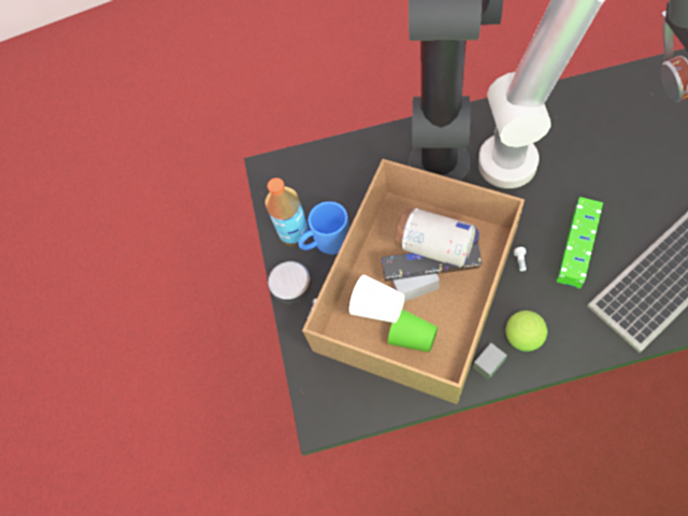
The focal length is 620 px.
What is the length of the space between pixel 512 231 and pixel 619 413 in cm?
110.7

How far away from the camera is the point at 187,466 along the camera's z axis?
2.051 meters

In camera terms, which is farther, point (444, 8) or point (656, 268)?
point (656, 268)

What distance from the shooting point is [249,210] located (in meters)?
2.467

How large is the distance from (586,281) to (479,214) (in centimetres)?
25.7

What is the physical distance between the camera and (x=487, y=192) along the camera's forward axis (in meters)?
1.229

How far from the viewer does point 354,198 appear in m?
1.394

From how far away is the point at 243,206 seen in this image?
97.53 inches

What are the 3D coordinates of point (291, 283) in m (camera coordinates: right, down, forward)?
(-0.106, 0.052, 1.278)

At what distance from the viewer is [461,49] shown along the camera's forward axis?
3.435ft

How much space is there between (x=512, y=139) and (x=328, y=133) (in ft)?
4.795

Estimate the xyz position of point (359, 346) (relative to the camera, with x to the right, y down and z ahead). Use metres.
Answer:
(0.031, 0.176, 1.234)

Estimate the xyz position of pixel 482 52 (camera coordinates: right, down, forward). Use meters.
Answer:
(0.605, -0.903, 2.699)

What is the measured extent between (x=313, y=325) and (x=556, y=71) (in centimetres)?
63.5

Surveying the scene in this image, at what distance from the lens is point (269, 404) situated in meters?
2.109

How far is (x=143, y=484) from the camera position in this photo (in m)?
2.042

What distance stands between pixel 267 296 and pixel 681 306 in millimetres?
1455

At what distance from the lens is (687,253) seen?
1224 mm

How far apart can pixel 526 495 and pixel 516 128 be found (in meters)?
1.224
